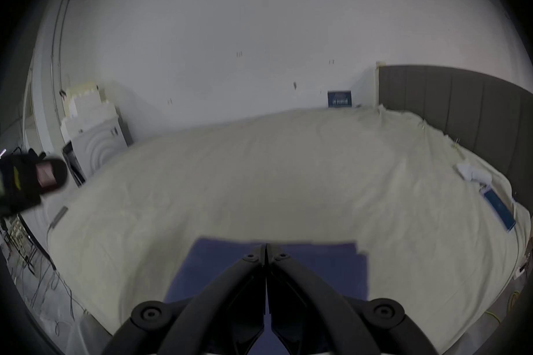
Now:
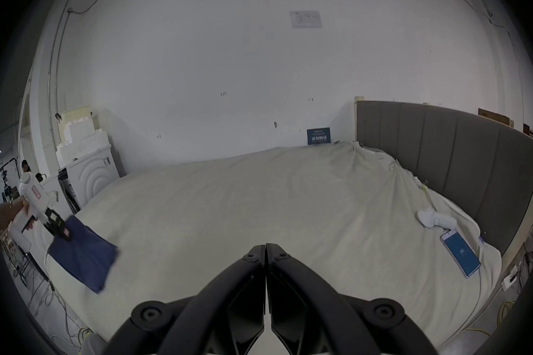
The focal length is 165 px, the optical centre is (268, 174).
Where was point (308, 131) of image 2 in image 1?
[329, 93]
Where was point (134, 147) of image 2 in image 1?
[143, 115]
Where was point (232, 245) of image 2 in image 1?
[264, 191]
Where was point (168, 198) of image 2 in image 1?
[180, 155]
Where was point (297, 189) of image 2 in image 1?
[328, 138]
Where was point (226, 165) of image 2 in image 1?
[243, 124]
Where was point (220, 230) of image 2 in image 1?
[246, 176]
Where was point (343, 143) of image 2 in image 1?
[365, 107]
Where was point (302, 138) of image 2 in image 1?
[322, 99]
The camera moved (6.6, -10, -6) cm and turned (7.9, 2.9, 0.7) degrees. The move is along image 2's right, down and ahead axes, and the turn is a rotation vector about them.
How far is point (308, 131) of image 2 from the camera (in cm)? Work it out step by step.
Match in image 1: (329, 93)
Lens distortion: too large to triangulate
Depth by eye ≈ 114.2 cm
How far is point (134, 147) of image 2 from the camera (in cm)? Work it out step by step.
Match in image 1: (143, 115)
Lens distortion: too large to triangulate
Depth by eye ≈ 120.3 cm
